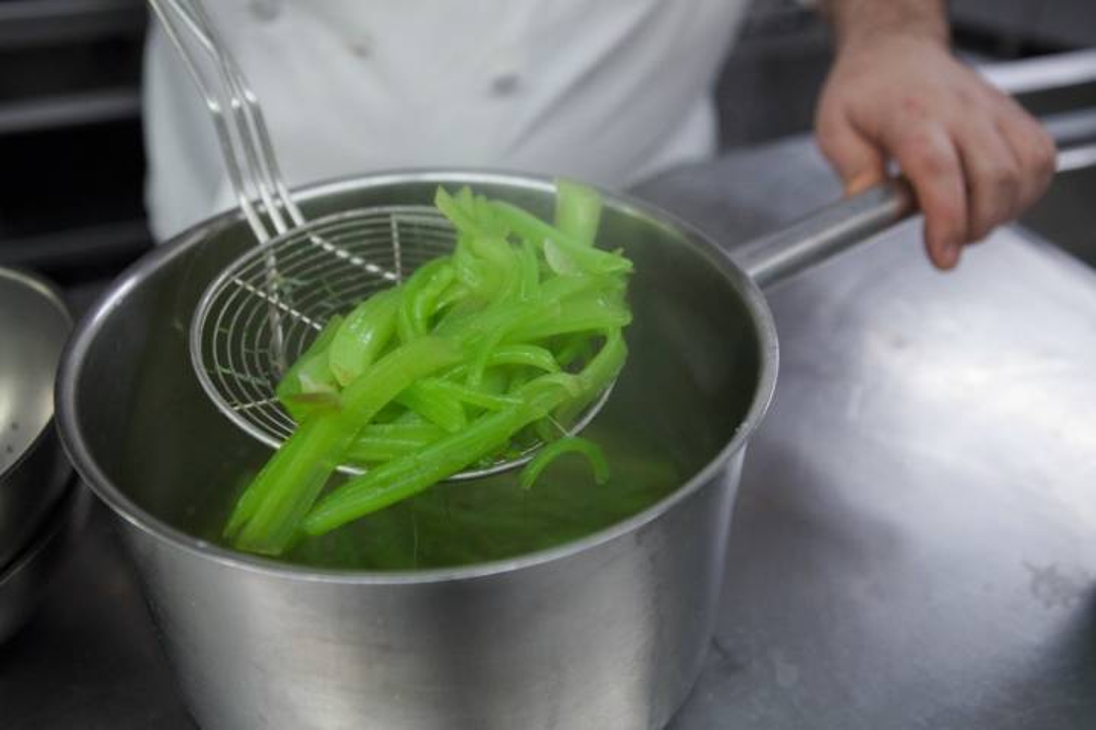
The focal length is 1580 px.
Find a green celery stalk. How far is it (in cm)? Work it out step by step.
Pixel: (433, 458)
Edge pixels: (305, 528), (573, 376)
Size in pixels = √((573 - 305)² + (528 - 376)²) = 308 px
Actual size ≈ 12.2 cm
Depth = focal length × actual size / size in pixels = 1580 × 12.2 / 308 = 62.6 cm
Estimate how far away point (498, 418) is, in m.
0.637
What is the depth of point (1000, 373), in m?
0.827
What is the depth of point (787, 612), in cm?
70.0
